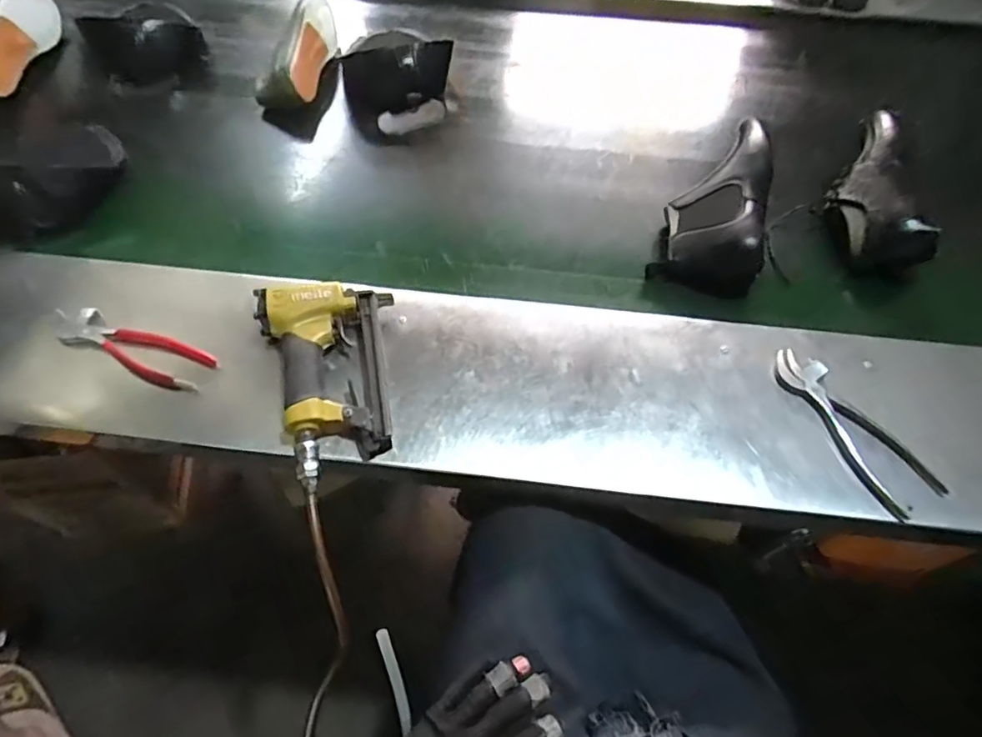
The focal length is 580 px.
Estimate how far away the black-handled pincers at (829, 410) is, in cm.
59.4
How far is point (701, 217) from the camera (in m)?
0.719
